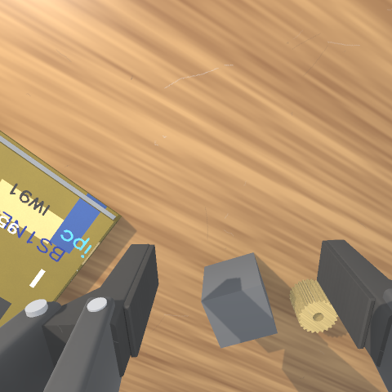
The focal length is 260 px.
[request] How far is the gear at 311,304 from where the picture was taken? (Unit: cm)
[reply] It's about 15 cm away.
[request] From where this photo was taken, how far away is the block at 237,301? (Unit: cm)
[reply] The block at 237,301 sits about 13 cm away.
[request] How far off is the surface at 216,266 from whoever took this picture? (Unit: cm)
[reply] That's 16 cm.
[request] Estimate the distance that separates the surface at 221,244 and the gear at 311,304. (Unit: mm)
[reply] Roughly 63 mm.
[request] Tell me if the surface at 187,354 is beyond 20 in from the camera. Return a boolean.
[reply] false
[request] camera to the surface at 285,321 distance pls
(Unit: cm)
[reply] The surface at 285,321 sits about 18 cm away.
